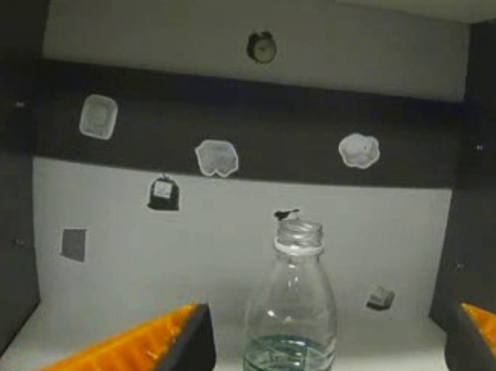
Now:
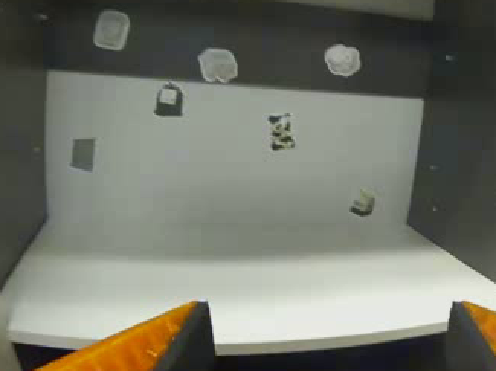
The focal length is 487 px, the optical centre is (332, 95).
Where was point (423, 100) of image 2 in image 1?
[451, 190]
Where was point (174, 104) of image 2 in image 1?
[170, 198]
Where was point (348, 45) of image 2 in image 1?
[365, 133]
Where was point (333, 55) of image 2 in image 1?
[348, 146]
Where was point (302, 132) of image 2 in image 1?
[313, 228]
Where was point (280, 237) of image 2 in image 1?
hidden
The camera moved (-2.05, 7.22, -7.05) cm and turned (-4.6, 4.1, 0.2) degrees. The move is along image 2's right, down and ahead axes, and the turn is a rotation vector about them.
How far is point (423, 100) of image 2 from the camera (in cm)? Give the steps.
In image 1: (451, 190)
Lens distortion: too large to triangulate
Depth ≈ 64.1 cm
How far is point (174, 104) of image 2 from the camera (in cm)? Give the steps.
In image 1: (170, 198)
Lens distortion: too large to triangulate
Depth ≈ 55.0 cm
